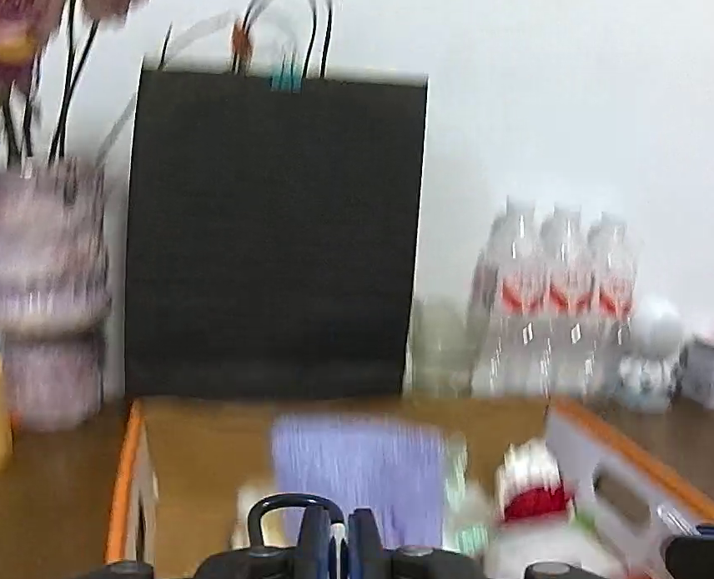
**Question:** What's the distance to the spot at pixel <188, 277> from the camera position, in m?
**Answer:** 0.522m

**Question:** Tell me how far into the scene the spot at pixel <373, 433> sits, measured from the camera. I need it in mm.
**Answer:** 318mm

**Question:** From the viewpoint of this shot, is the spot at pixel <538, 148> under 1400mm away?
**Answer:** yes

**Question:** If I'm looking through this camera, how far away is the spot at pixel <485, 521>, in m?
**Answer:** 0.354m

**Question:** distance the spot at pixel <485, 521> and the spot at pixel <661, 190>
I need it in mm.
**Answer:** 563mm

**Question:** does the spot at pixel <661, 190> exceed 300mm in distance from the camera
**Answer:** yes

